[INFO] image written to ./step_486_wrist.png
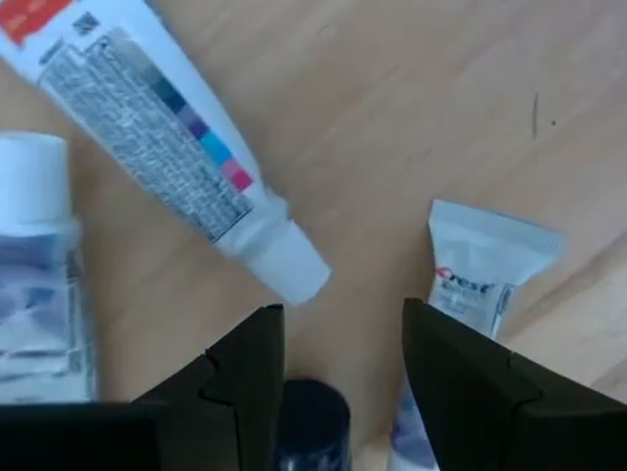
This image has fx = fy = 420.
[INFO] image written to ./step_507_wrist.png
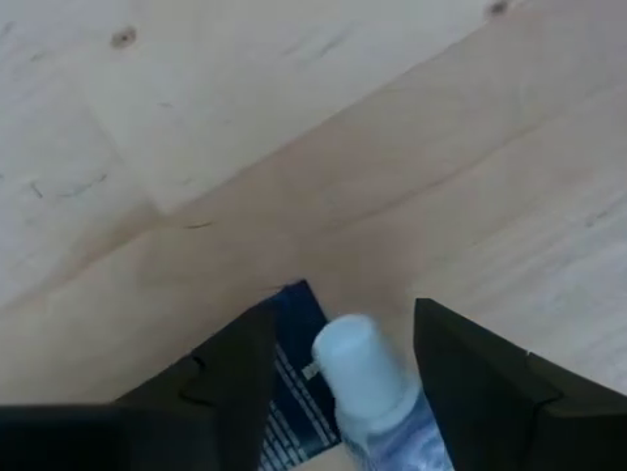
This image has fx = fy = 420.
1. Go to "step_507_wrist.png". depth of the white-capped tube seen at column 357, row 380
9.9 cm
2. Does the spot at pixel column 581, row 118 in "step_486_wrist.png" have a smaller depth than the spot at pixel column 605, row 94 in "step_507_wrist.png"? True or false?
false
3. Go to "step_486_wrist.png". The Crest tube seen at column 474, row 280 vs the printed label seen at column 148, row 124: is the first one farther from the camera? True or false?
true
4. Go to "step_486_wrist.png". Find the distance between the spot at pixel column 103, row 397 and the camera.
12.9 cm
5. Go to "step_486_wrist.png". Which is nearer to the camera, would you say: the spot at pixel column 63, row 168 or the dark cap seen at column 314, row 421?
the spot at pixel column 63, row 168
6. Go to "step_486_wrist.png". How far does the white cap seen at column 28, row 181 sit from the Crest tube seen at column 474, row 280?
12.1 cm
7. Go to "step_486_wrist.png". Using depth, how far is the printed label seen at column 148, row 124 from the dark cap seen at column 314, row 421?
9.5 cm
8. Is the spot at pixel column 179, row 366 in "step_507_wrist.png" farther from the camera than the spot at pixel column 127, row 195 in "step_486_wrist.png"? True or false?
false
